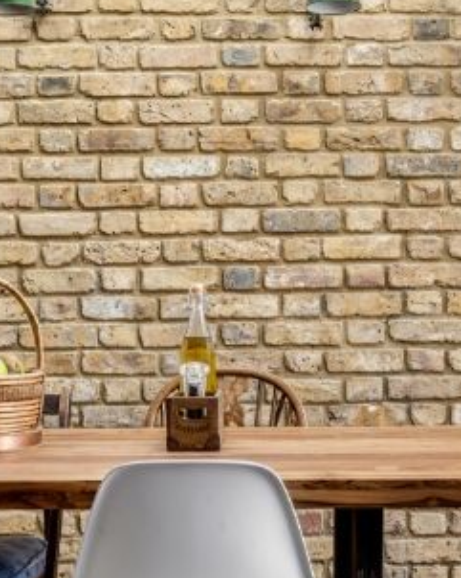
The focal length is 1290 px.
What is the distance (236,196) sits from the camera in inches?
157

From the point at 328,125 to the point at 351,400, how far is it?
0.85m

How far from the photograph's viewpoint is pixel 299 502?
2.12m

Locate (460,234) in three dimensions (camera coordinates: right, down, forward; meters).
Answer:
(0.71, -0.17, 3.97)

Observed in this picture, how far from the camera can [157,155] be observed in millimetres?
3994

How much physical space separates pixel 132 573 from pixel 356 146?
2.26m

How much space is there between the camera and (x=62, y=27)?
13.1 ft

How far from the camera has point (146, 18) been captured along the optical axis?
13.1 feet

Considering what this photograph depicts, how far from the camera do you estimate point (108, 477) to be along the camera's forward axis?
6.32ft

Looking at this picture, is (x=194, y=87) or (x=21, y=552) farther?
(x=194, y=87)

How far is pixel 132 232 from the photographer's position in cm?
399

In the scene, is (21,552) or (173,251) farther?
(173,251)

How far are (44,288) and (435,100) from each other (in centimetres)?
134

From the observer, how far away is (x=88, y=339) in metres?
3.99

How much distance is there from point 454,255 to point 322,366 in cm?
53

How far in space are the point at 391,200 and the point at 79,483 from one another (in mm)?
2096

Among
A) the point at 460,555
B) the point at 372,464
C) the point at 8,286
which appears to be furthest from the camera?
the point at 460,555

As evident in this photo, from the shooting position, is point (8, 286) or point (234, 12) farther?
point (234, 12)

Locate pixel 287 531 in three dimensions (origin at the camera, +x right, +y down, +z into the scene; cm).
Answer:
(9, 37, 194)

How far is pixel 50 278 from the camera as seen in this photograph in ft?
13.1

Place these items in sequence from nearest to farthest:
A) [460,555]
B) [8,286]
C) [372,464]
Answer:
[372,464], [8,286], [460,555]

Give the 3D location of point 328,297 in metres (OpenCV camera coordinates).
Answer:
(0.30, 0.03, 3.98)

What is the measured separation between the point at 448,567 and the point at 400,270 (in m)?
0.92
